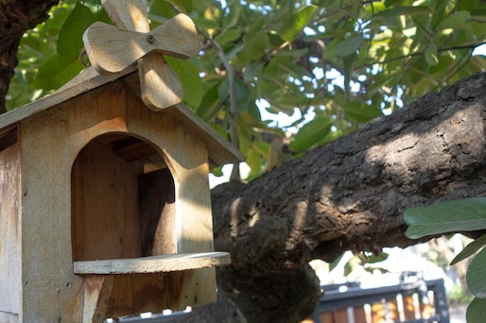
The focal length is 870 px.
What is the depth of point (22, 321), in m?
0.737
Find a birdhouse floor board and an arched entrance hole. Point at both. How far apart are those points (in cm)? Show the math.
Birdhouse floor board: pixel (153, 263), depth ≈ 72.1 cm
Arched entrance hole: pixel (121, 200), depth ≈ 94.9 cm
Gap across the image ≈ 6.9 cm
Depth gap = 94.9 − 72.1 = 22.8 cm
Straight-line distance = √(gap across the image² + depth gap²) = √(6.9² + 22.8²) = 23.8 cm
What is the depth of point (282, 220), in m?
0.922
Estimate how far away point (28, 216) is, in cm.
74.9
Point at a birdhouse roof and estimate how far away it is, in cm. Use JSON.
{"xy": [63, 95], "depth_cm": 75.6}
